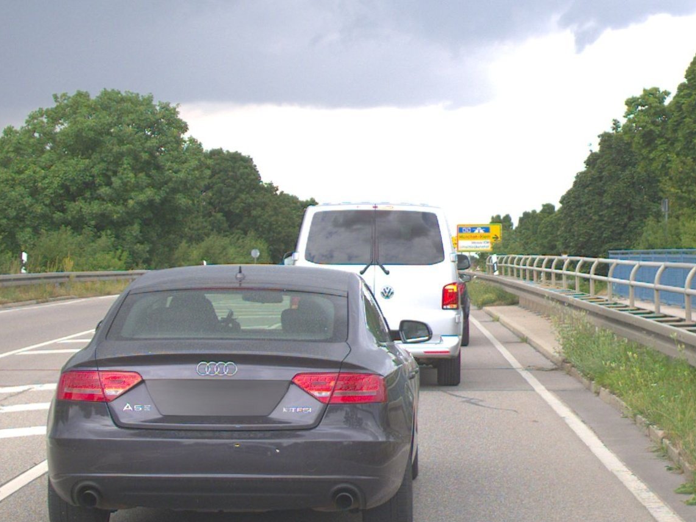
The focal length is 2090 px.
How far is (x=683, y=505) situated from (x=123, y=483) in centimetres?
403

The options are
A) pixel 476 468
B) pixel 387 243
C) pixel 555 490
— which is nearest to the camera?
pixel 555 490

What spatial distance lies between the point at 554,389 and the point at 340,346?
39.4 ft

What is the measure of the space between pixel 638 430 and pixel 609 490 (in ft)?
13.9

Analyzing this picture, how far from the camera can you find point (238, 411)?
967 centimetres

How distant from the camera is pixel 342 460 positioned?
9.52 metres

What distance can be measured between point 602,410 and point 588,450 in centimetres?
399

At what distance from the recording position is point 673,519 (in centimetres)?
1163

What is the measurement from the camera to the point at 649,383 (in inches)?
734

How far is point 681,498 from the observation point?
41.4 feet

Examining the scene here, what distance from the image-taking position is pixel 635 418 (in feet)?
60.5

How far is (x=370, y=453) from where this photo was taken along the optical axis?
9.59 meters

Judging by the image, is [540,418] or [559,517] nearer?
[559,517]

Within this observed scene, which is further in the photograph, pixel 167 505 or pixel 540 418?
pixel 540 418

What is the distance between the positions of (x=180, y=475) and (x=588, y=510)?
332 cm

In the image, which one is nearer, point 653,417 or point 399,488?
point 399,488

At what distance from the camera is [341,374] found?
31.9ft

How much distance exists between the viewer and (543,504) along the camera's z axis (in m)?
12.3

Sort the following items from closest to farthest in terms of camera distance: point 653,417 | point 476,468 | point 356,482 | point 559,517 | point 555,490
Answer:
point 356,482 < point 559,517 < point 555,490 < point 476,468 < point 653,417

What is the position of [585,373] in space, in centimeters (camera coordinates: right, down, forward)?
(281, 132, 2458)

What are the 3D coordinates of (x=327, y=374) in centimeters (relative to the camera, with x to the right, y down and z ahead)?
(-10, 52, 964)

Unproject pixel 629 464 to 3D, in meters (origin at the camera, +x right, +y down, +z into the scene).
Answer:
(1.97, 1.41, 14.57)

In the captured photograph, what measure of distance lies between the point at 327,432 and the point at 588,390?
40.5 ft
